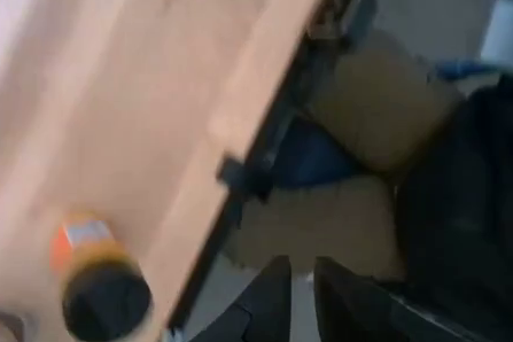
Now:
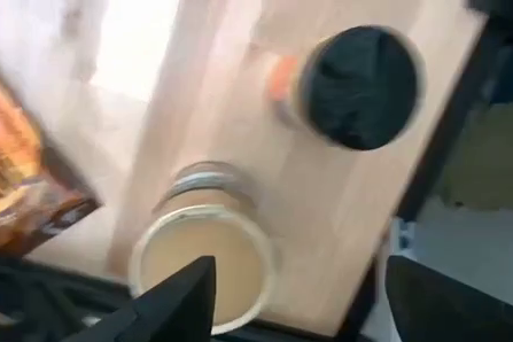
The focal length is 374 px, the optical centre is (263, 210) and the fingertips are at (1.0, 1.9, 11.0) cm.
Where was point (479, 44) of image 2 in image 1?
[222, 212]
